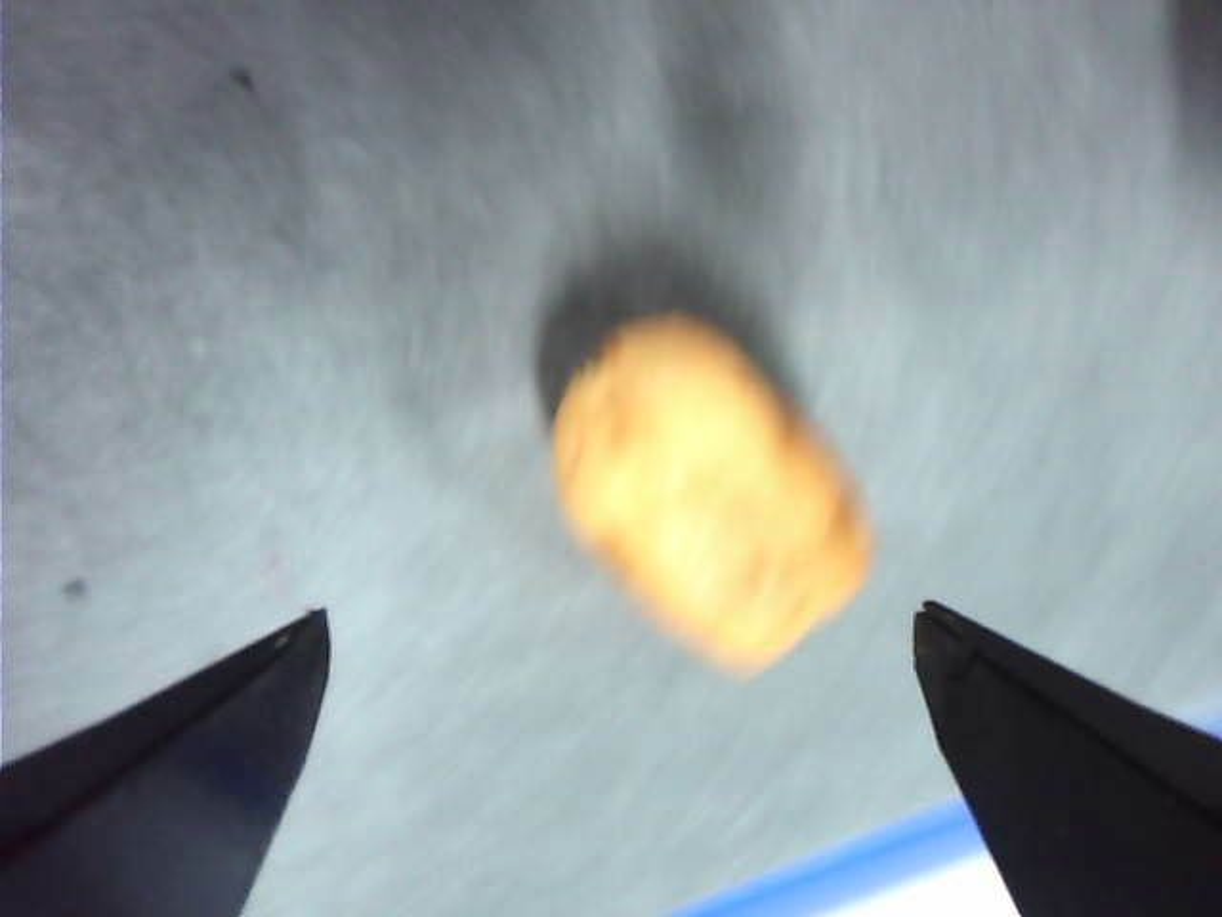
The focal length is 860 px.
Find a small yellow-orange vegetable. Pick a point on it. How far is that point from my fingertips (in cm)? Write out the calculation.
Where the fingertips would meet: pixel (624, 634), depth ≈ 13.3 cm
Small yellow-orange vegetable: pixel (694, 478), depth ≈ 18.7 cm
Forward = object depth − fingertip depth = 18.7 − 13.3 = 5.4 cm
Right of the fingertips ≈ 1.5 cm
Down from the fingertips ≈ -2.3 cm
Distance = √(forward² + right² + down²) = √(5.4² + 1.5² + (-2.3)²) = 6.1 cm
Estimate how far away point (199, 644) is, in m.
0.217
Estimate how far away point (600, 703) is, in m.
0.253
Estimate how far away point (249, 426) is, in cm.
20.9
